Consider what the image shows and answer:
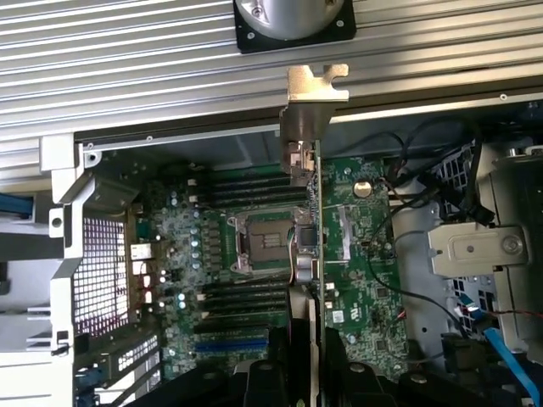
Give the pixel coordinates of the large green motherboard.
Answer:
(356, 254)

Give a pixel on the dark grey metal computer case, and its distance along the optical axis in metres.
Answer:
[59, 170], 0.271 metres

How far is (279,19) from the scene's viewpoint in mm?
414

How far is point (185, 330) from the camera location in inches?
15.62

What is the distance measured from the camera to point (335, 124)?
0.267 m

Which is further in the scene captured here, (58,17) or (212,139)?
(58,17)

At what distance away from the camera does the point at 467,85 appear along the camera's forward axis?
0.841ft

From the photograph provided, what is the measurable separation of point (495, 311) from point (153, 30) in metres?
0.533

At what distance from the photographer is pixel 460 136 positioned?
0.339 m

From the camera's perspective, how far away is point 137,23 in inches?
18.60

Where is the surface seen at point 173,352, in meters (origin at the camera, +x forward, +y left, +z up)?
(0.395, 0.116, -0.172)

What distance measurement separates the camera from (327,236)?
39.6cm

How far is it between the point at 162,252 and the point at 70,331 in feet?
0.531

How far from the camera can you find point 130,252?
0.383 metres

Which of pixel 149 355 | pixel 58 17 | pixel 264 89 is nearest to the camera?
pixel 149 355

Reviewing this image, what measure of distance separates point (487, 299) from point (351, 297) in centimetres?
13.4

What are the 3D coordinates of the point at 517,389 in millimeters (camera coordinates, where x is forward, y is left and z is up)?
(294, -219, -162)

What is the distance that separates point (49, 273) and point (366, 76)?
487 millimetres

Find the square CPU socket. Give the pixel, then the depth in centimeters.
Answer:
(263,242), 40.0 centimeters

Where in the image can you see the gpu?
(304, 254)

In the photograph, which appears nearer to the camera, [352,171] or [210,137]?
[210,137]
